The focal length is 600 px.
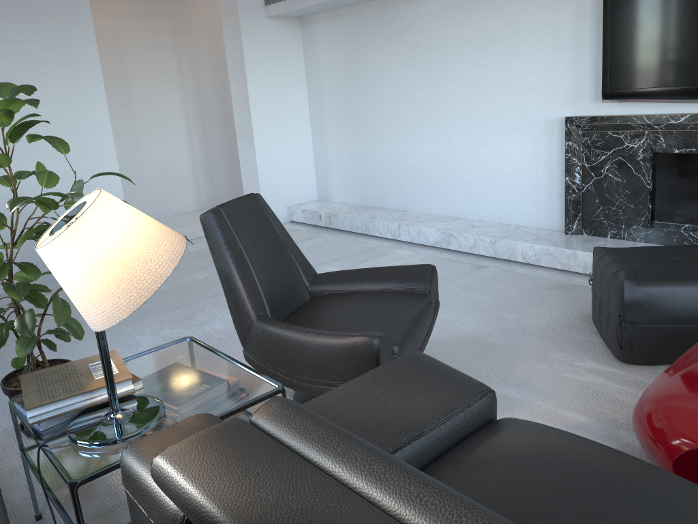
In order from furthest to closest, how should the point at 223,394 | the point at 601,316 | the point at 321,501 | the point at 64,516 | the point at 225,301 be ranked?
the point at 225,301 → the point at 601,316 → the point at 223,394 → the point at 64,516 → the point at 321,501

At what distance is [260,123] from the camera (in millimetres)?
5534

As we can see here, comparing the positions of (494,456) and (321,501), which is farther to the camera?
(494,456)

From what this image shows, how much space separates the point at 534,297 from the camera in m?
3.35

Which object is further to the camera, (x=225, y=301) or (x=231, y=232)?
(x=225, y=301)

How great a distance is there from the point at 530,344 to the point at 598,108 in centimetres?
174

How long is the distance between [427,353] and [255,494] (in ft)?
6.20

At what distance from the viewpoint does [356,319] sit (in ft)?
7.44

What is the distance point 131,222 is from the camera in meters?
1.44

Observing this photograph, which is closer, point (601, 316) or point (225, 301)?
point (601, 316)

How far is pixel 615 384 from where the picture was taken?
92.6 inches

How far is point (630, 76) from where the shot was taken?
3.43 meters

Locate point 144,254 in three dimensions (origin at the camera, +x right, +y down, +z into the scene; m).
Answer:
(-0.48, 0.04, 1.42)

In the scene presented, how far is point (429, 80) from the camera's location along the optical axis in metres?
4.68

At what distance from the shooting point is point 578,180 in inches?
153

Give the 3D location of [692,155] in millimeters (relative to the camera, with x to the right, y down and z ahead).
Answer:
(1928, -459, 3393)

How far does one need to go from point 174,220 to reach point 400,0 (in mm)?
3326

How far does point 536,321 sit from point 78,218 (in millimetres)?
2309

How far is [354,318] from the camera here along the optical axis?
2283 millimetres

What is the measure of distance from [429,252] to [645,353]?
6.82 feet

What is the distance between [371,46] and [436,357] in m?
3.19

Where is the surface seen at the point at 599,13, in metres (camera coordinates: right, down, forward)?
(1.49, -1.33, 3.59)

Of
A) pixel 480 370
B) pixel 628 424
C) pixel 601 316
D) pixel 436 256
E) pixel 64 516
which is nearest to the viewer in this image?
pixel 64 516
